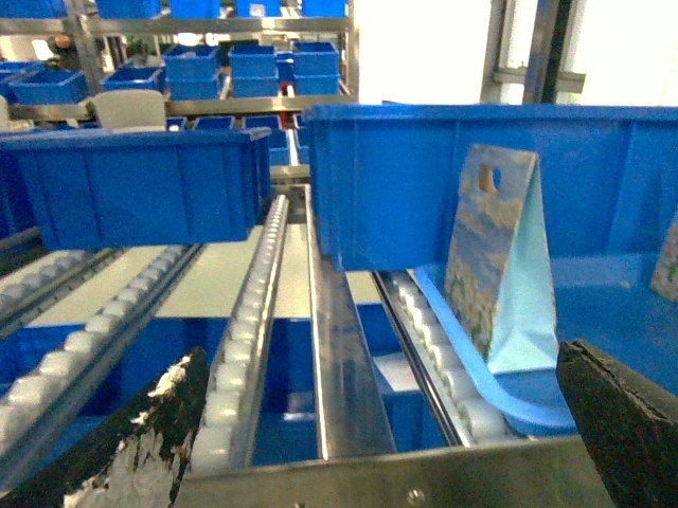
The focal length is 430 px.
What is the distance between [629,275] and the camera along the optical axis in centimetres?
46.1

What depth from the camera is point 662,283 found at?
42.3 cm

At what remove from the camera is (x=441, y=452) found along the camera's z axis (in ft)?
0.680

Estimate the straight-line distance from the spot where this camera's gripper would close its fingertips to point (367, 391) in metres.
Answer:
0.176

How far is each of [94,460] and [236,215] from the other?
62.7cm

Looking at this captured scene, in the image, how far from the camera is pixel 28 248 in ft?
2.146

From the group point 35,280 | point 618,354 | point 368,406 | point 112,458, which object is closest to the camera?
point 112,458

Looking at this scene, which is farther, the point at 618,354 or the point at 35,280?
the point at 35,280

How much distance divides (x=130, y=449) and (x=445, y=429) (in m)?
0.256

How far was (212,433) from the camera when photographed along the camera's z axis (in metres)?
0.265

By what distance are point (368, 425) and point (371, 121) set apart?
277 millimetres

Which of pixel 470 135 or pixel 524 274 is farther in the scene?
pixel 470 135

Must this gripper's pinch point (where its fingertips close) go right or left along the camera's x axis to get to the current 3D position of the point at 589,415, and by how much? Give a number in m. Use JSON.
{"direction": "right", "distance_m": 0.044}

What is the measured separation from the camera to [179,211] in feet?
2.143

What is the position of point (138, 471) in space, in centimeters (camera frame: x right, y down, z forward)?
(-3.5, 3.5, 7.2)

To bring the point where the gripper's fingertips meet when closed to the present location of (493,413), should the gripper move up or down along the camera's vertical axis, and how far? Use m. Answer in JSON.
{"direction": "down", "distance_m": 0.072}

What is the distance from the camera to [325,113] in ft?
1.269

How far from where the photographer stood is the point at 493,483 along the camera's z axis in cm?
21.2

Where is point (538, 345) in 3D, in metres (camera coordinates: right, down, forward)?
(0.138, 0.059, 0.304)

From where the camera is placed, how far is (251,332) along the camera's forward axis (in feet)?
1.299

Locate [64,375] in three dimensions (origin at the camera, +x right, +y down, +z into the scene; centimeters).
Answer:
(-22.9, 9.1, 34.2)

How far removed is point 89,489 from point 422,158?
398 mm

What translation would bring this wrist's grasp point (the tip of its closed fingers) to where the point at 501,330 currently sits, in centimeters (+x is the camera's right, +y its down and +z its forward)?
(10.0, 2.5, 19.7)

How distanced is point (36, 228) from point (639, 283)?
34.15 inches

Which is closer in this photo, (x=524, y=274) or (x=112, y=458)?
(x=112, y=458)

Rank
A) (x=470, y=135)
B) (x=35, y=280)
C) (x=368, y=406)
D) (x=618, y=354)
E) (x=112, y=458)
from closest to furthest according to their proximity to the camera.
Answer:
(x=112, y=458) → (x=368, y=406) → (x=618, y=354) → (x=470, y=135) → (x=35, y=280)

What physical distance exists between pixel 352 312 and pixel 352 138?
6.56 inches
